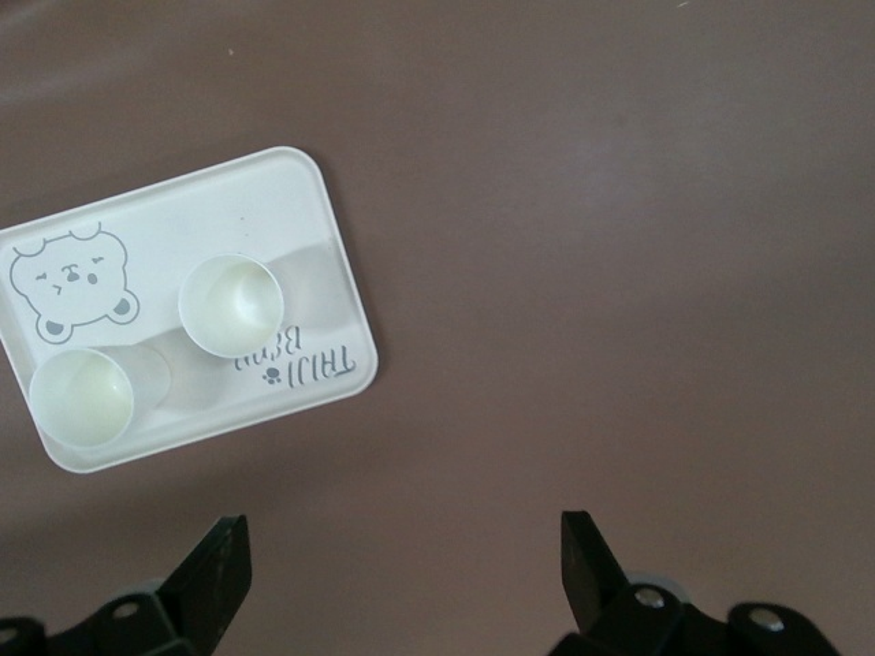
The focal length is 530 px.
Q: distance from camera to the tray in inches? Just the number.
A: 18.0
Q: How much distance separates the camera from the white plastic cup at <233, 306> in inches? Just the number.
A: 17.1
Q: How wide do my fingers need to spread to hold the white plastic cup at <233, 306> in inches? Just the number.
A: 3.2
